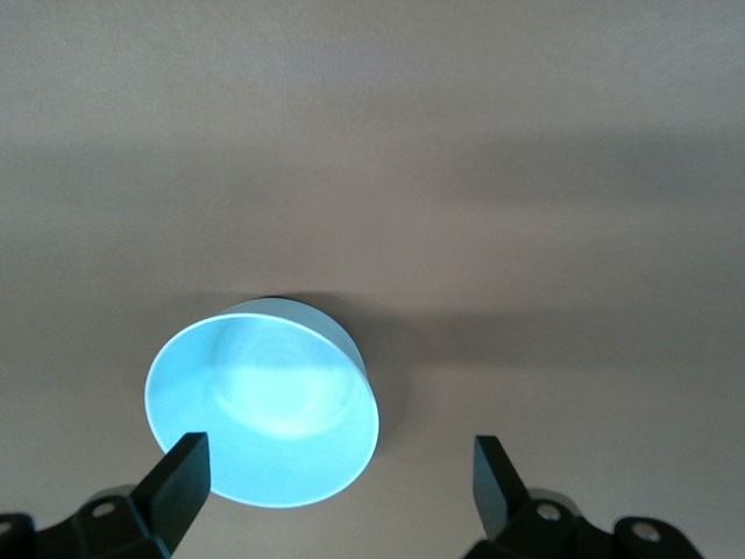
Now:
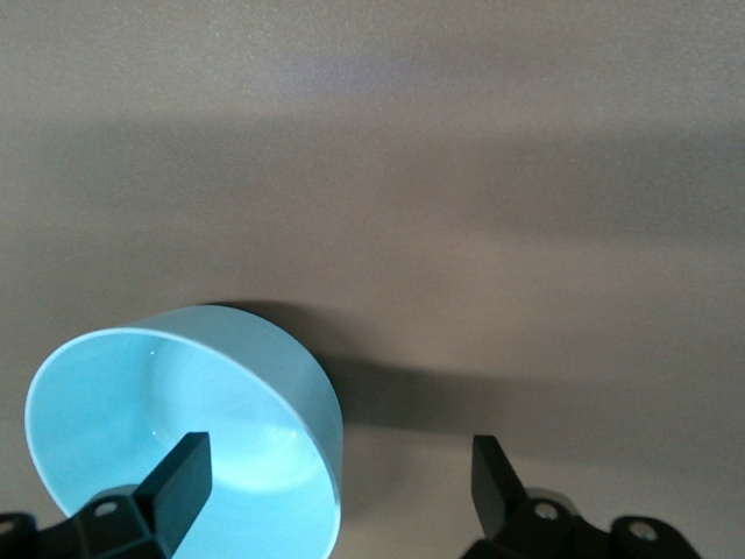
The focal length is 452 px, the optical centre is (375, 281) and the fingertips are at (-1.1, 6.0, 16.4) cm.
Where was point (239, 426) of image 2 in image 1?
[283, 384]
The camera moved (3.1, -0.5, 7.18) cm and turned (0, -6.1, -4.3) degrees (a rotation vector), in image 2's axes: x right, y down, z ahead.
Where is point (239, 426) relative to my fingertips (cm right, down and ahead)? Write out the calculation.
Match in image 1: (283, 384)
Lens distortion: small
With the camera's turn undone = (283, 384) rotated by (0, 6.1, 4.3) degrees = (325, 377)
Shift in x = 325 - 239 = 86 px
Pixels from centre = 325 - 375 = -50 px
Depth = (focal length × move right - pixels from centre × move ahead) / shift = (452 × 3.1 - (-50) × 7.18) / 86 = (1401.2 - (-359)) / 86 = 1760.2 / 86 = 20.5 cm
Right of the camera = (x - centre x) × depth / focal length = (239 - 375) × 20.5 / 452 = -6.2 cm
Down from the camera = (y - centre y) × depth / focal length = (426 - 281) × 20.5 / 452 = 6.6 cm
From the fingertips = (right, down, depth) - fingertips = (-6.2, 6.6, 20.5) - (-1.1, 6.0, 16.4) = (-5.1, 0.6, 4.1) cm
Would closing now pinch that exact spot? no
